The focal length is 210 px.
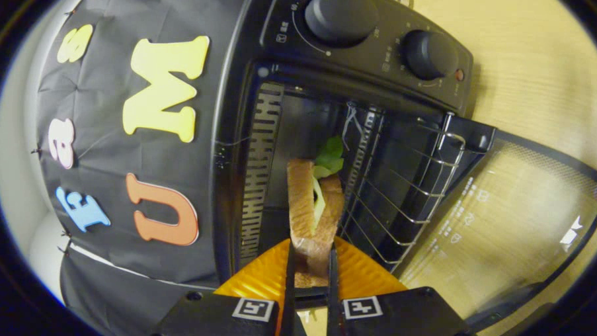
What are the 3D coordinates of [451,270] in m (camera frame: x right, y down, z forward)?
(0.140, 0.115, 0.137)

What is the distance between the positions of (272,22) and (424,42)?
0.260ft

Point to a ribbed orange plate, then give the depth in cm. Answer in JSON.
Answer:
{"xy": [259, 279], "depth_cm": 8.7}

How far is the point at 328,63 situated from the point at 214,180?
86 millimetres

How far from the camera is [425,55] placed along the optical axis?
0.081m

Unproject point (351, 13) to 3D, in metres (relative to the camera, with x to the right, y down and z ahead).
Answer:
(0.022, -0.078, 0.067)

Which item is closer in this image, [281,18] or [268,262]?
[281,18]

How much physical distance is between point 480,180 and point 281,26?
0.191m

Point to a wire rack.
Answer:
(398, 200)

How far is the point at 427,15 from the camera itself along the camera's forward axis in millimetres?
153

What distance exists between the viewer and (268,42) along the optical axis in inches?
2.97

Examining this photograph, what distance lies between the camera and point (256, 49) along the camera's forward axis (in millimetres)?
76

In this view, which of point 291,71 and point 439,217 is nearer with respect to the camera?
point 291,71

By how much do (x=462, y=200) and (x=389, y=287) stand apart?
0.133 m

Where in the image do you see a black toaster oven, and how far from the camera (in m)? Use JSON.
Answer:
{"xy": [279, 47], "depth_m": 0.078}

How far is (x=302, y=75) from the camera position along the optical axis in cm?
8.8

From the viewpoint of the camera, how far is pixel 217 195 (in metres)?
0.108

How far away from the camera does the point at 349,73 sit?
0.090m

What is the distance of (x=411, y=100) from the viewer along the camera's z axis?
111 millimetres

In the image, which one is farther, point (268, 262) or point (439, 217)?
point (439, 217)
